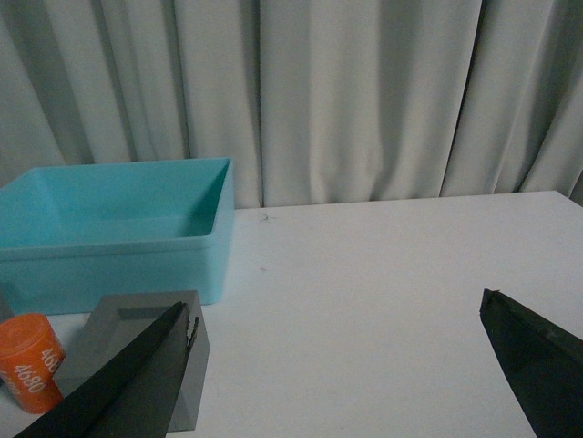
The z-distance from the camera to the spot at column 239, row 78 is 52.9 cm.
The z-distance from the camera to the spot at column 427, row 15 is 48.2 cm.
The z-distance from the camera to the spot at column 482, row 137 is 58.8 cm.
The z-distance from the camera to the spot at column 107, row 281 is 40.5 cm.
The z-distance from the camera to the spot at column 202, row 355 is 35.1 cm.
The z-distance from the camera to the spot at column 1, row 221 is 48.1 cm.
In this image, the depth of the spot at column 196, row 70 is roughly 50.5 cm.
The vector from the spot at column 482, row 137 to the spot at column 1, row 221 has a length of 72.1 cm.
